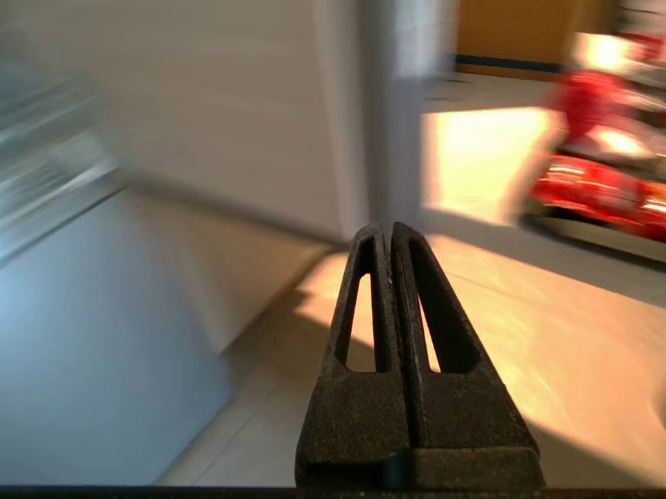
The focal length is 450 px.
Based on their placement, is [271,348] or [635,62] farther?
[271,348]

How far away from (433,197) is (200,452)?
1046 mm

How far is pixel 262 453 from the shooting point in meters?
1.197

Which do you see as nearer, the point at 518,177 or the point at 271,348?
the point at 518,177

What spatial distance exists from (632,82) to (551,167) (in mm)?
236

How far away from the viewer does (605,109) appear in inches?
20.72

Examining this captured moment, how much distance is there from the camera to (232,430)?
49.58 inches

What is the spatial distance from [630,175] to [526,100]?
0.263 meters

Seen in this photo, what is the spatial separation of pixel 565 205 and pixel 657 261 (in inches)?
3.90

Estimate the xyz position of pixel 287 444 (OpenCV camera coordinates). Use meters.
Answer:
(-0.121, 0.524, 1.201)

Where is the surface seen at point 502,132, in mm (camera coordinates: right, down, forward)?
(233, -161, 604)

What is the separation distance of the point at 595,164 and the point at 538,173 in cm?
5.9

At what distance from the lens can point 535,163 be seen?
53.5 centimetres

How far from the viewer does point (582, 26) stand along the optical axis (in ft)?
2.227

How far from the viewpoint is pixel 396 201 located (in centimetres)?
47.0

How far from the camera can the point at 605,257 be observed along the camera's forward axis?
17.32 inches

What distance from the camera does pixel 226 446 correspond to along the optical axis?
1.229 m

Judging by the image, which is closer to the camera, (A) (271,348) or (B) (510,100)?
(B) (510,100)

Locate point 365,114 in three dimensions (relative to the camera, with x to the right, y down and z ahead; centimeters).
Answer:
(2.9, -12.2, 40.1)

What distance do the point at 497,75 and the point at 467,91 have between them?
3.85 inches

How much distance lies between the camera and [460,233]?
50.8 cm
